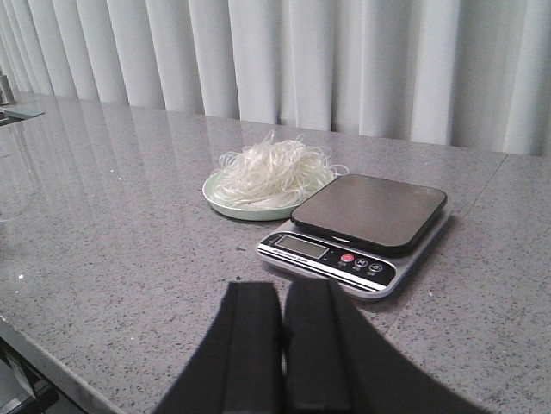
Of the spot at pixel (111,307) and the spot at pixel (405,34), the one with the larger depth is the spot at pixel (405,34).
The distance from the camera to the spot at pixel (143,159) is 0.789m.
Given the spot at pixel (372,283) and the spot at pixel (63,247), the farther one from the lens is the spot at pixel (63,247).
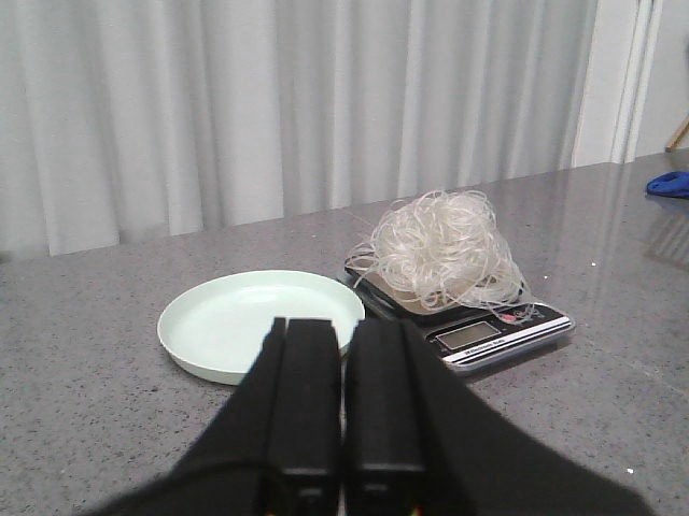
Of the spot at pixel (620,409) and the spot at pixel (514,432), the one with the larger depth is the spot at pixel (620,409).
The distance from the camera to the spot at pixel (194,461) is 0.068m.
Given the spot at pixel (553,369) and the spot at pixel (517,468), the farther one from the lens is the spot at pixel (553,369).
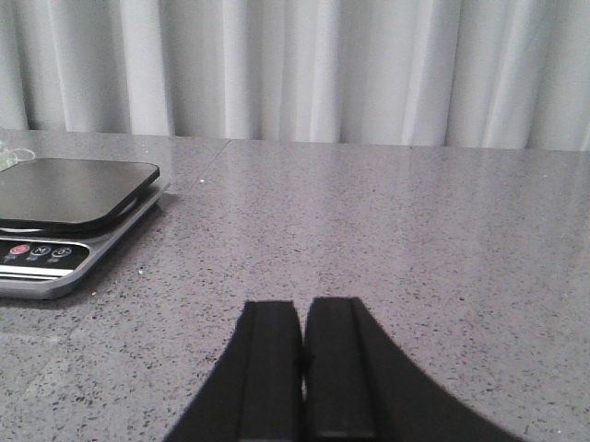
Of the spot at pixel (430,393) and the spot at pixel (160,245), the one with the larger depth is the spot at pixel (160,245).
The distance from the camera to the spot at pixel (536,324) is 0.286m.
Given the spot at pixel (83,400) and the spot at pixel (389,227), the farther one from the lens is the spot at pixel (389,227).
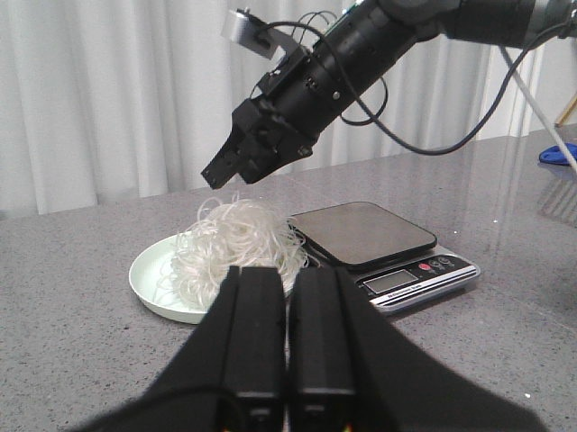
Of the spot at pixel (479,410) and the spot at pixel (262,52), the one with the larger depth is the spot at pixel (262,52).
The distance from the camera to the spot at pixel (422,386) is 0.066m.
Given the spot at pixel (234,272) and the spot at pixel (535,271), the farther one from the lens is the spot at pixel (535,271).
